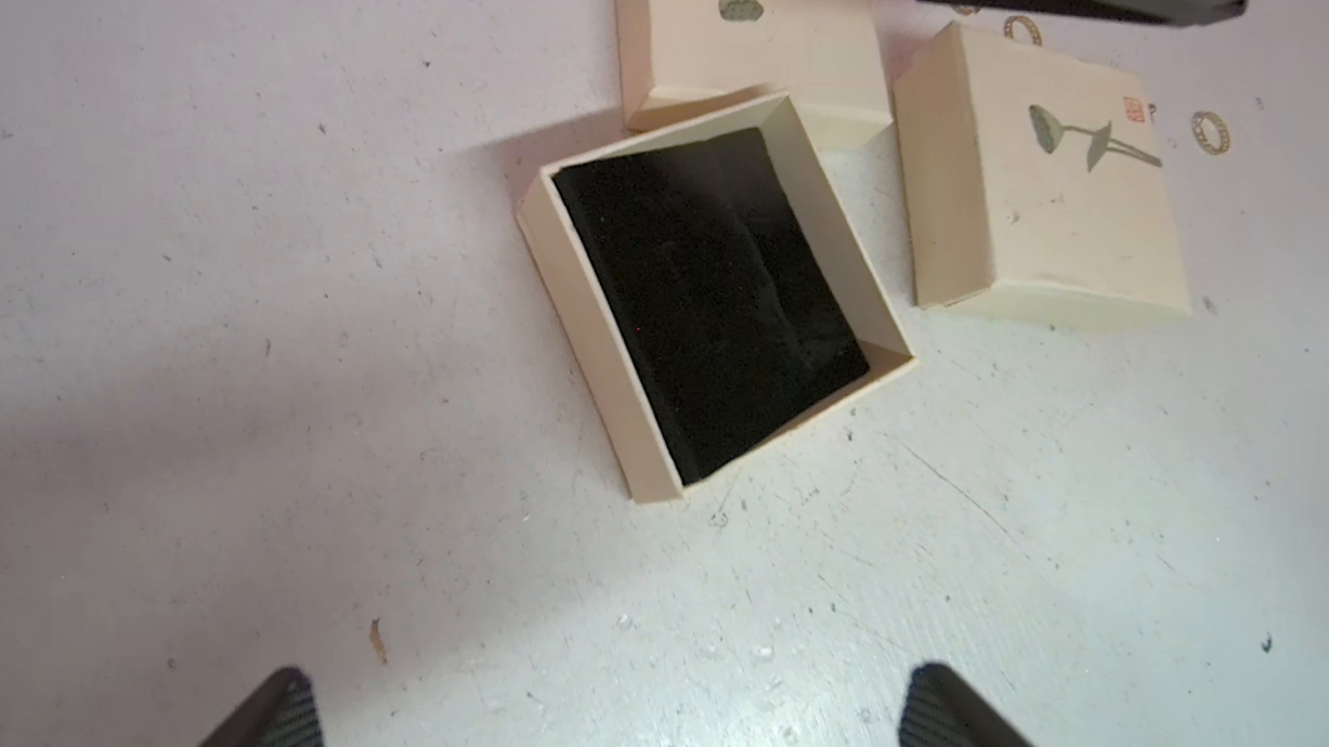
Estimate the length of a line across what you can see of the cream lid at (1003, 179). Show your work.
True size ≈ 9.1 cm
Edges: (902, 191), (1161, 161)
Size in pixels = √((1161 - 902)² + (191 - 161)²) = 261 px
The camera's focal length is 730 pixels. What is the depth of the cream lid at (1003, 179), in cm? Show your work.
Distance = focal length × true size / size in pixels = 730 × 9.1 / 261 = 25.5 cm
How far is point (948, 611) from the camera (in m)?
0.225
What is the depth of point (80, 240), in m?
0.173
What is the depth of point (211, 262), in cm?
18.1
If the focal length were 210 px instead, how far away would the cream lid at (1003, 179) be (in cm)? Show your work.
Distance = focal length × true size / size in pixels = 210 × 9.1 / 261 = 7.3 cm
